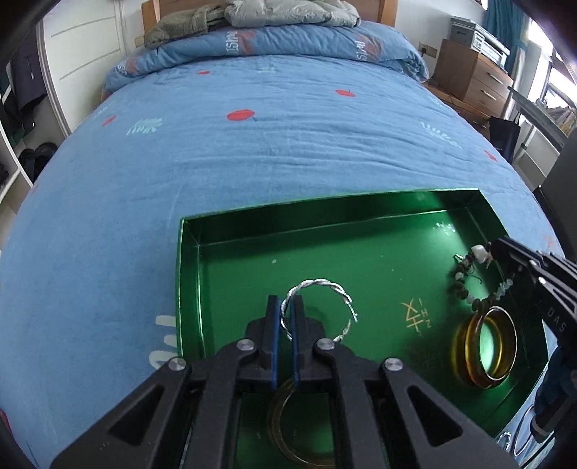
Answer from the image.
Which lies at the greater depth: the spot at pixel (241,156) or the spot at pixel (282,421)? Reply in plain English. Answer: It's the spot at pixel (241,156).
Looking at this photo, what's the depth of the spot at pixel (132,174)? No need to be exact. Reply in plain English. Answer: About 22 centimeters.
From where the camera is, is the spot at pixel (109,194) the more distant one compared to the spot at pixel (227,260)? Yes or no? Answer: yes
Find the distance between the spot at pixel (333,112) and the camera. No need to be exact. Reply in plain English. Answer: That's 31 centimeters.
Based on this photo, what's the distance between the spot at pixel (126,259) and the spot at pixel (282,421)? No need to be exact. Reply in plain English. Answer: 17 centimeters or so.
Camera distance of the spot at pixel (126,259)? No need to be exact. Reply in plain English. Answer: Its depth is about 16 centimeters.
